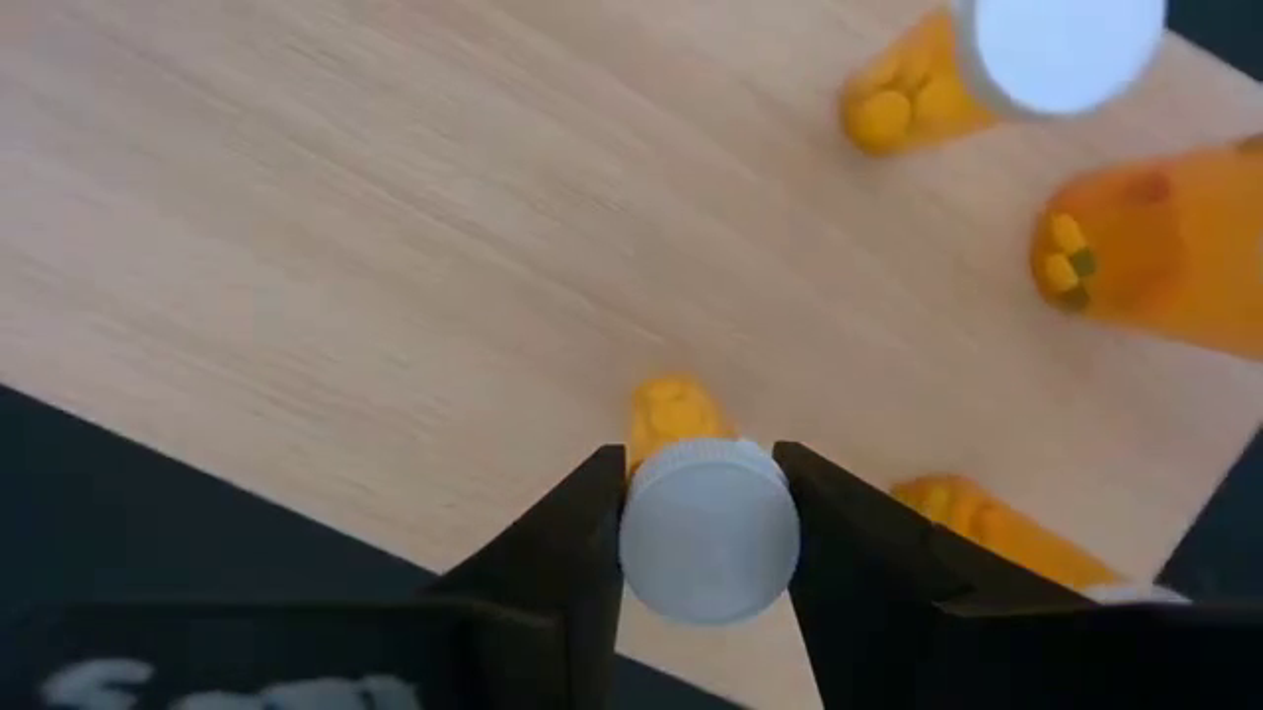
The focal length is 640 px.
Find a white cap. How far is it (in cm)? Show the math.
Pixel: (707, 535)
Edge pixels: (709, 438), (709, 624)
Size in pixels = 624 - 438 = 186 px
Physical size ~ 2.8 cm
Distance from the camera = focal length * physical size / size in pixels = 640 * 2.8 / 186 = 9.6 cm
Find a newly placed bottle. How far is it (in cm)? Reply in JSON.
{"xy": [1001, 60], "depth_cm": 8.9}
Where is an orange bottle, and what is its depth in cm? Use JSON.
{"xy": [1147, 253], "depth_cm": 12.2}
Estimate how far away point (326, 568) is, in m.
0.179
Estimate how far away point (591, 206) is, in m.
0.151
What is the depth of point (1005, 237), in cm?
15.4
